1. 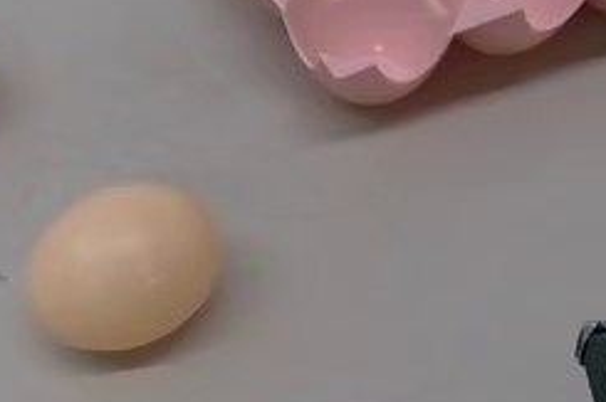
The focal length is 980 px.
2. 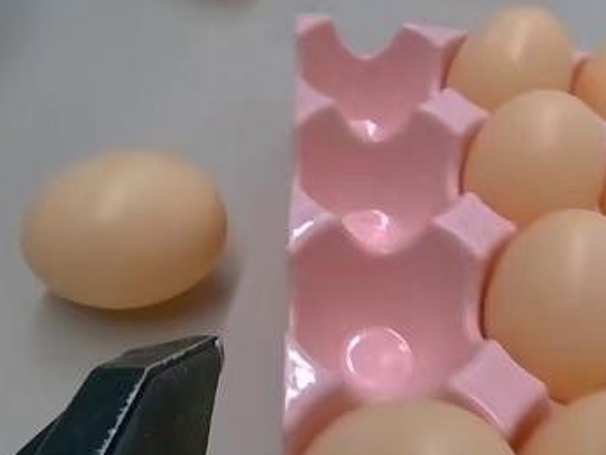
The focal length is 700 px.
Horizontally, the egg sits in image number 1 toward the left.
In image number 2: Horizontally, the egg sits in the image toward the left.
